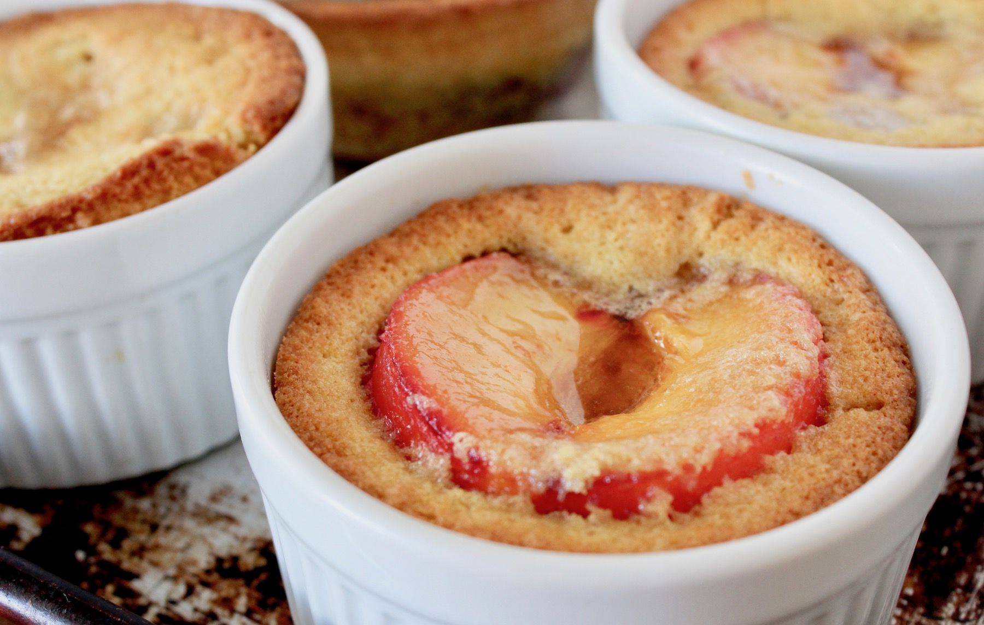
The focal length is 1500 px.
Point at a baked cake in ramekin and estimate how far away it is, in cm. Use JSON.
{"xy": [648, 325], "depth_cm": 21.8}
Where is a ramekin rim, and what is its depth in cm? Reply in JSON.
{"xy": [542, 557], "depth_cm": 16.8}
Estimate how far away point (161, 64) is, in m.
0.263
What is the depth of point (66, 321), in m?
0.225
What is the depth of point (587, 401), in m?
0.208
